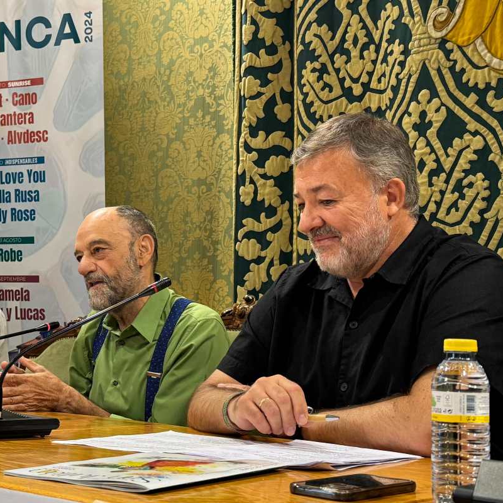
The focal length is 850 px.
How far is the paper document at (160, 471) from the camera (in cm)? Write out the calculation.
Edges: (4, 471), (268, 471)
True size across the line of sight ~ 36.5 cm
Apparent size = 268 - 4 = 264 px
Depth = focal length * true size / apparent size = 850 * 36.5 / 264 = 117.5 cm
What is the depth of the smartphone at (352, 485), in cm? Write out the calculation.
Edges: (292, 493), (414, 481)
True size across the line of sight ~ 15.7 cm
Apparent size = sqrt((414 - 292)**2 + (493 - 481)**2) = 123 px
Depth = focal length * true size / apparent size = 850 * 15.7 / 123 = 108.5 cm
